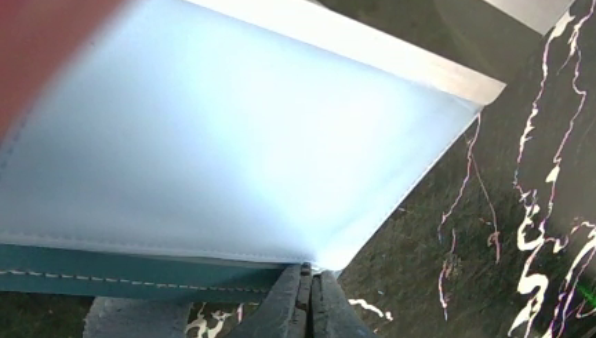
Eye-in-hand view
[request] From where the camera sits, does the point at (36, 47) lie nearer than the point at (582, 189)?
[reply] Yes
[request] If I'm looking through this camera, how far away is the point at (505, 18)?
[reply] About 5.0 inches from the camera.
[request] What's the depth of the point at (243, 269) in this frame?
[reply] Roughly 5.2 inches from the viewpoint.
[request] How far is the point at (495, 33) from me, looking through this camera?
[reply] That's 5.0 inches.
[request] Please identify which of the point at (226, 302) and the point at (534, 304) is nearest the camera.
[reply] The closer one is the point at (226, 302).
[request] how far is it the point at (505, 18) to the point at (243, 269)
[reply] Somewhere around 3.1 inches.
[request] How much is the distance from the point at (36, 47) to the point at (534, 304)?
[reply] Roughly 10.3 inches in a straight line.
